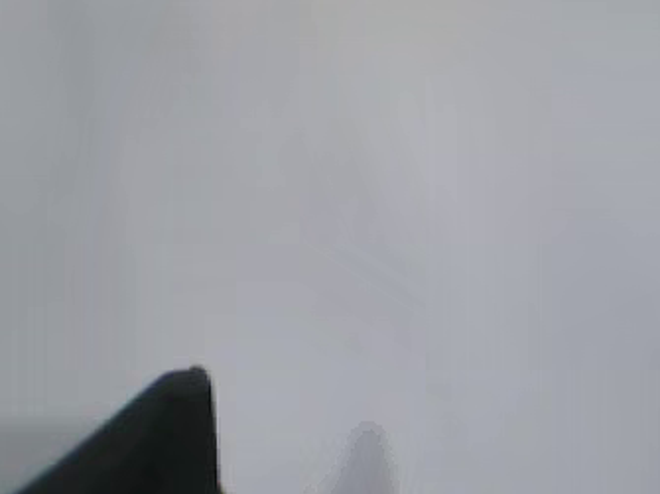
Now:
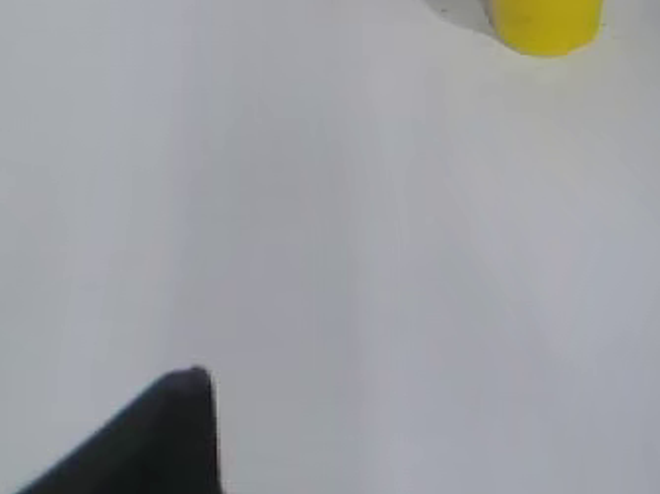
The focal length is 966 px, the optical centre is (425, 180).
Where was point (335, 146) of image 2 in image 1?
[151, 58]
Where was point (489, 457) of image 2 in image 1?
[359, 383]
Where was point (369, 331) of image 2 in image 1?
[214, 265]
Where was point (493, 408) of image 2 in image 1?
[358, 330]
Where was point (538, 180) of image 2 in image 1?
[380, 72]
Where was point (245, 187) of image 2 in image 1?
[51, 117]
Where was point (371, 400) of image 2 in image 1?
[225, 341]
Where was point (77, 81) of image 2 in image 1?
out of view
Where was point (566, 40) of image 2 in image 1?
out of view
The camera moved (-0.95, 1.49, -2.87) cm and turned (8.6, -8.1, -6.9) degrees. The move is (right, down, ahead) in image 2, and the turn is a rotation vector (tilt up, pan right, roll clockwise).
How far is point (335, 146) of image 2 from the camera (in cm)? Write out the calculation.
Same point in image 1: (151, 58)
Lens distortion: small
Corrected for the turn = (151, 58) rotated by (-8.6, 8.1, 6.9) degrees = (303, 182)
Shift in y = 182 − 146 = 36 px
Pixels from centre = 182 − 180 = 2 px
Depth = (focal length × move down − pixels from centre × move ahead) ÷ shift = (966 × 1.49 − 2 × (-2.87)) ÷ 36 = (1439.34 − (-5.74)) ÷ 36 = 1445.08 ÷ 36 = 40.1 cm
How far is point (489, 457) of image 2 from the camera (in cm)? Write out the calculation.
Same point in image 1: (359, 383)
Lens distortion: small
Corrected for the turn = (359, 383) rotated by (-8.6, 8.1, 6.9) degrees = (462, 538)
Shift in y = 538 − 457 = 81 px
Pixels from centre = 538 − 180 = 358 px
Depth = (focal length × move down − pixels from centre × move ahead) ÷ shift = (966 × 1.49 − 358 × (-2.87)) ÷ 81 = (1439.34 − (-1027.46)) ÷ 81 = 2466.8 ÷ 81 = 30.5 cm
